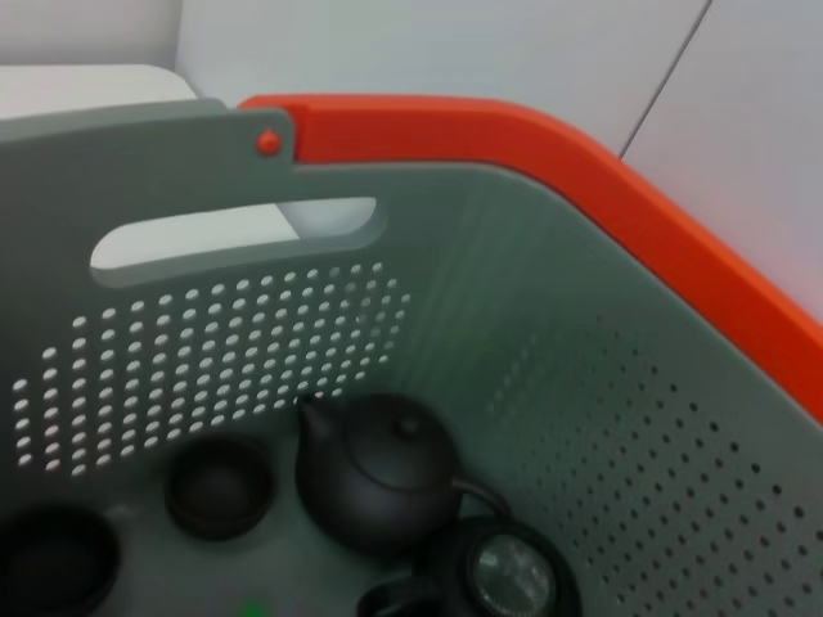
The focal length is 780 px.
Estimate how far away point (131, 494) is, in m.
0.348
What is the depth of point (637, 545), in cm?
33.5
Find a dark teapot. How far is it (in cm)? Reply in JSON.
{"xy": [381, 482], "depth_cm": 33.6}
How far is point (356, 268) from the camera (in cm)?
33.0
